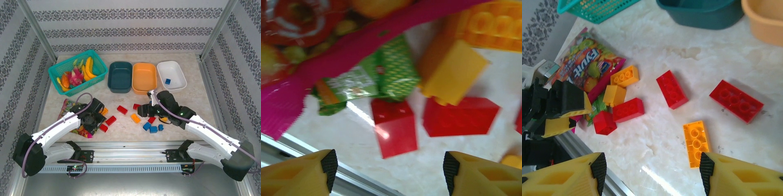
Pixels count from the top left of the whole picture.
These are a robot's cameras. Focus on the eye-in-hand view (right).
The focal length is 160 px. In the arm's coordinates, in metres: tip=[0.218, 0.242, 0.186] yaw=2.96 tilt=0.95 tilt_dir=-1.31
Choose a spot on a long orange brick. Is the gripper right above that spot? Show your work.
Long orange brick: at (696, 142)
Where the gripper would land: (714, 161)
Gap right in the picture ≈ -0.018 m
Gap up in the picture ≈ 0.025 m
Picture right, in the arm's axes = (cos(yaw), sin(yaw)) = (cos(2.96), sin(2.96)) = (-0.984, 0.181)
Picture up, in the arm's axes = (-sin(yaw), cos(yaw)) = (-0.181, -0.984)
Move = gap right * picture right + gap up * picture up = -0.018 * (-0.984, 0.181) + 0.025 * (-0.181, -0.984) = (0.013, -0.028) m
Goal = tip + move = (0.218, 0.242) + (0.013, -0.028) = (0.231, 0.214) m
Distance to move = sqrt(0.013^2 + (-0.028)^2) = 0.031 m
Lined up (within 0.02 m)? 0.031 >= 0.02, so no
